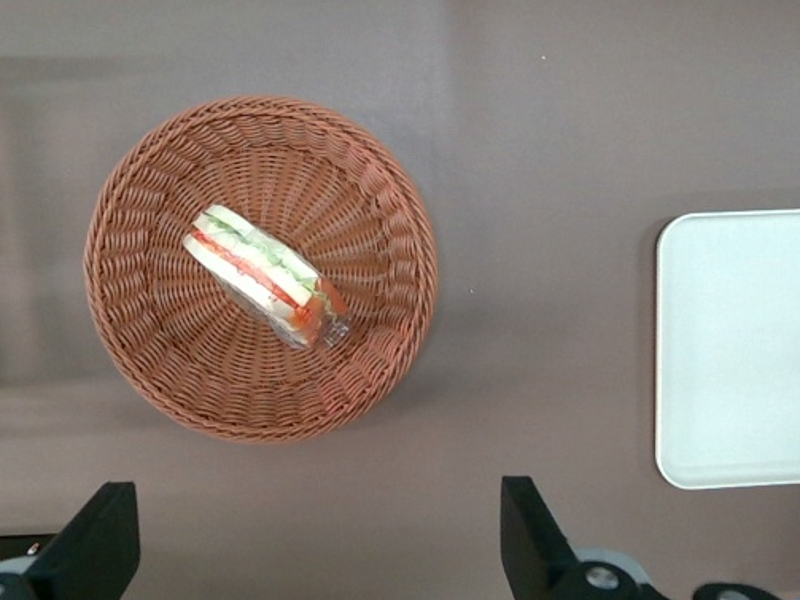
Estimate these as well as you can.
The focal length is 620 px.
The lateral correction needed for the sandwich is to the left.
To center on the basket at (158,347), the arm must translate left.
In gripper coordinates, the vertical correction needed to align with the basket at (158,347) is 8.8 centimeters down.
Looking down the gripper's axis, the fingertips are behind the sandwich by 30.8 centimeters.
